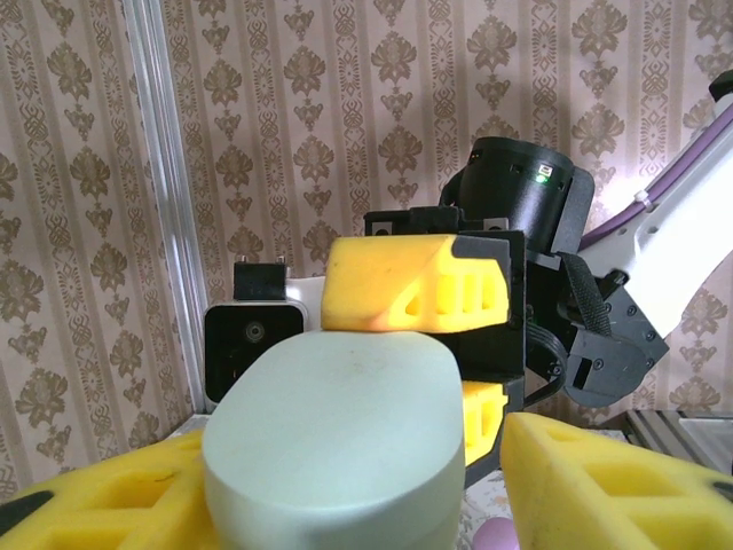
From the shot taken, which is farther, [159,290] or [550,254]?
[159,290]

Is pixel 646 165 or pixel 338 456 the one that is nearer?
pixel 338 456

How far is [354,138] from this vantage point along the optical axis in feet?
2.30

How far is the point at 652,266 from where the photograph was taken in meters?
0.26

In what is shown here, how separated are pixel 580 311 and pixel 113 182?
677 millimetres

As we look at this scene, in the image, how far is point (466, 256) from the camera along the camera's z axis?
12.0 centimetres

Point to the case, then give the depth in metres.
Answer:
(338, 441), 0.061 metres

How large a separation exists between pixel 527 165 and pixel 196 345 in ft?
2.41

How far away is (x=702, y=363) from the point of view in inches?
25.79

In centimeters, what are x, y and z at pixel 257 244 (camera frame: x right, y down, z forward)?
(-19.6, -5.4, 77.2)

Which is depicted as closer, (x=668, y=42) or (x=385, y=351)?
(x=385, y=351)

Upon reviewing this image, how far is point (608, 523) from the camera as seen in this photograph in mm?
55

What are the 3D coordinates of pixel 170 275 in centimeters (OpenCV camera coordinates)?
(-35.2, 0.0, 78.2)

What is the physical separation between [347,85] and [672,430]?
698 mm

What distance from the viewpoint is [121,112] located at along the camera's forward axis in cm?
68.6

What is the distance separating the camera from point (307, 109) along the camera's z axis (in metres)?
0.71

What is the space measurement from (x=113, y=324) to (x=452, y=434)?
0.71 m

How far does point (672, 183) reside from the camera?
0.27 metres
